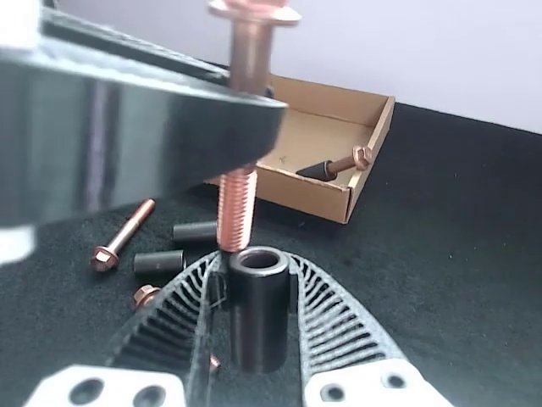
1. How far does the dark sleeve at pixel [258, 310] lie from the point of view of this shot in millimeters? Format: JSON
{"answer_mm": 115}
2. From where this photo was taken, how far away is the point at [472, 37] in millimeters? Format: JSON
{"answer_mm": 380}
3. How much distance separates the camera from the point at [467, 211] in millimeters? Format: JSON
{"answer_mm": 321}
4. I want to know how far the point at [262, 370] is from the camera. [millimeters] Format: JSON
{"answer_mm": 125}
